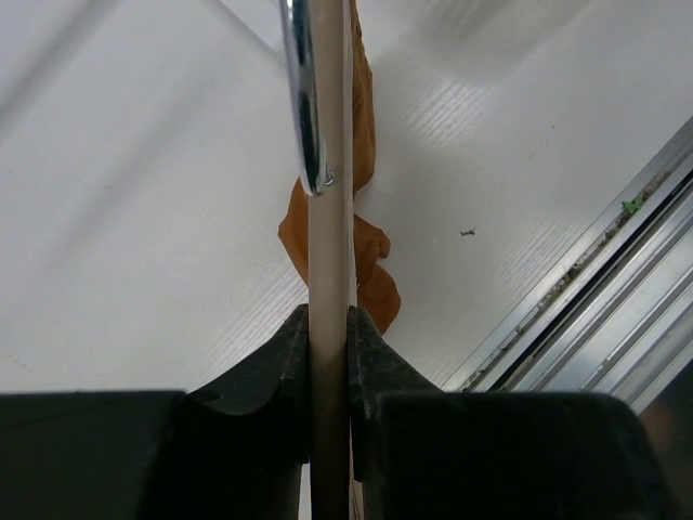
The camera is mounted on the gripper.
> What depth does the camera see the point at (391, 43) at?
Looks like 14.5 inches.
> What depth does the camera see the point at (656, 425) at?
Looks like 13.4 inches.
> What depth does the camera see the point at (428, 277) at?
Looks like 14.2 inches.
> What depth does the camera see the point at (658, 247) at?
Looks like 13.6 inches.
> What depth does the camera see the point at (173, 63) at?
Looks like 15.1 inches.
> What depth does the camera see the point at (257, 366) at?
Looks like 3.6 inches.
